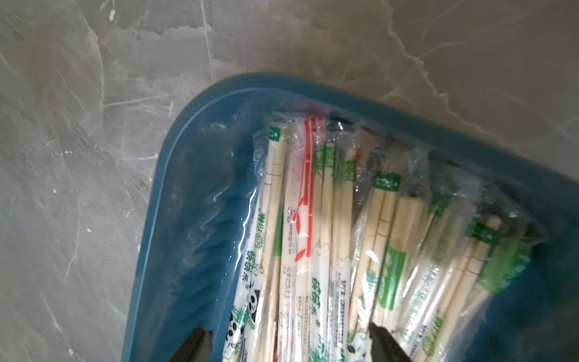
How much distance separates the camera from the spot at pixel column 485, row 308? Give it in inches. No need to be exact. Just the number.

5

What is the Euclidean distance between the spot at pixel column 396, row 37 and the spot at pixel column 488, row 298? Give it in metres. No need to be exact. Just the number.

0.12

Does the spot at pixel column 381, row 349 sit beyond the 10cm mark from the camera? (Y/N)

N

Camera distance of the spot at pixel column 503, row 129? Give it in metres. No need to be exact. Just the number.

0.13

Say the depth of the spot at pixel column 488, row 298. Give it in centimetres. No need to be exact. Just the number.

12

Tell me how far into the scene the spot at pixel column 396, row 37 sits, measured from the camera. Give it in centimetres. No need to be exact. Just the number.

13

